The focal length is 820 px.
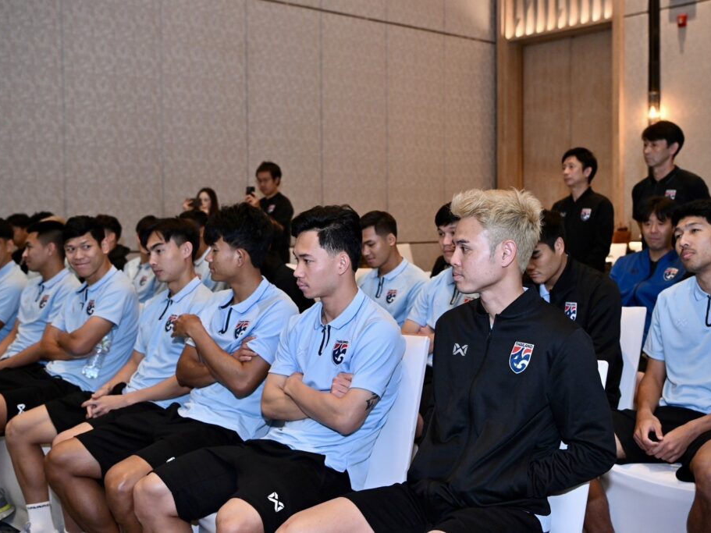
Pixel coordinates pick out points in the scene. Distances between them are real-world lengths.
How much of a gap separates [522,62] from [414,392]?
9.08 meters

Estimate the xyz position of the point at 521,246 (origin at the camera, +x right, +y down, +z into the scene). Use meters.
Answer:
(0.46, -0.06, 2.28)

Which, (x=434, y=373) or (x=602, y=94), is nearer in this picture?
(x=434, y=373)

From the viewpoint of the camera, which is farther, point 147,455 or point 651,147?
point 651,147

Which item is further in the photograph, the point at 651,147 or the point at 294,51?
the point at 294,51

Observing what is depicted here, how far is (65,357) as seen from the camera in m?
4.08

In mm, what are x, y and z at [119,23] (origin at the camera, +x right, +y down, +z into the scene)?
(-2183, -2241, 7591)

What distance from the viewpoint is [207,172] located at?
8.24 metres

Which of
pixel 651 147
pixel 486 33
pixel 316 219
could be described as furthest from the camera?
pixel 486 33

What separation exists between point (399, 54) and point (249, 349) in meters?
7.41

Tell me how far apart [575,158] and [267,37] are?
421cm

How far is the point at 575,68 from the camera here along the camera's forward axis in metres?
10.3

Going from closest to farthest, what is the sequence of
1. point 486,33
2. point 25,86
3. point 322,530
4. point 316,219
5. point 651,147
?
point 322,530
point 316,219
point 651,147
point 25,86
point 486,33

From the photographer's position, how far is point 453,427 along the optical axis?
88.5 inches

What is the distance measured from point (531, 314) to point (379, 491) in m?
0.65

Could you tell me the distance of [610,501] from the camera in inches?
114

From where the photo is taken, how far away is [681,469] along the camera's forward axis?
8.91ft

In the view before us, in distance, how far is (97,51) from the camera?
748cm

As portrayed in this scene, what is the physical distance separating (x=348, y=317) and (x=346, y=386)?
261mm

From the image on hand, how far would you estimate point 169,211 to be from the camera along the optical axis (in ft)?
26.1

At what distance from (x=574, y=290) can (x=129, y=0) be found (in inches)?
229

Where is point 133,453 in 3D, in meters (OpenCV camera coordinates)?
(-0.88, 0.74, 3.25)

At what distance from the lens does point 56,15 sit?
7209 millimetres
